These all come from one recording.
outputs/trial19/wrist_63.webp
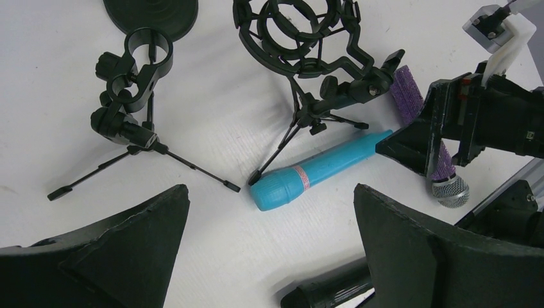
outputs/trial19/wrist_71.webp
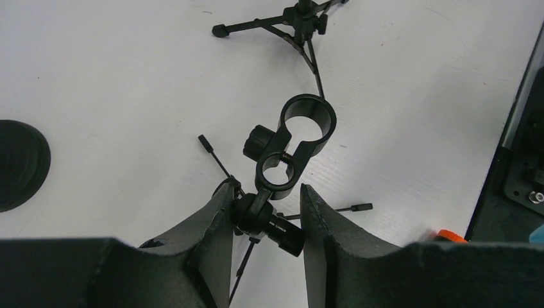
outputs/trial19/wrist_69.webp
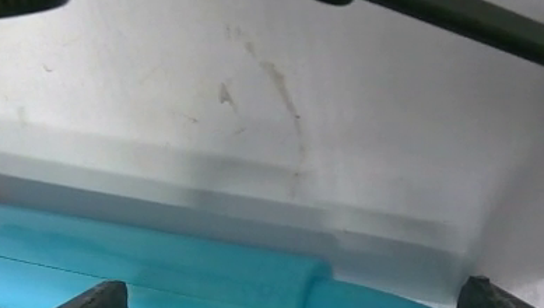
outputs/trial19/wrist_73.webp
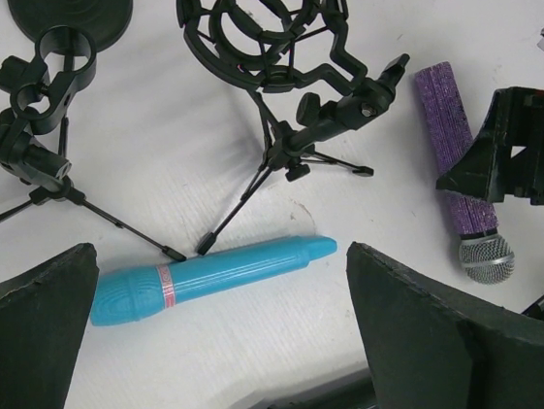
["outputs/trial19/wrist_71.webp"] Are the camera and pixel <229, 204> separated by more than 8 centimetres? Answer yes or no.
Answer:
Yes.
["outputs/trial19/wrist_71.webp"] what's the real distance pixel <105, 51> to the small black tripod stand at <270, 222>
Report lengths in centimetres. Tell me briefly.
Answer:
Close to 36.7 centimetres.
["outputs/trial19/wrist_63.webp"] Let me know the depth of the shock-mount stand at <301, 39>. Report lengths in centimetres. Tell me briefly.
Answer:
Maybe 19.1 centimetres.
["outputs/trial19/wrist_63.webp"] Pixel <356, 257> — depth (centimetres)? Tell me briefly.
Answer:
It's roughly 42.6 centimetres from the lens.
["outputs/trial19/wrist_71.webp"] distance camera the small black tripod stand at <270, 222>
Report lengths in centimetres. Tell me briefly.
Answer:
That's 12.4 centimetres.
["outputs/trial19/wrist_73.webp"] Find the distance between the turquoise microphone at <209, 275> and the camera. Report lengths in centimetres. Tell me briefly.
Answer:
The depth is 36.2 centimetres.
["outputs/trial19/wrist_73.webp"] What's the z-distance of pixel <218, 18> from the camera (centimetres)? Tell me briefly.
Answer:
23.5 centimetres from the camera.
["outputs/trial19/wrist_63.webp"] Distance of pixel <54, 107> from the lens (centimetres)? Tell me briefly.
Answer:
Depth: 32.0 centimetres.
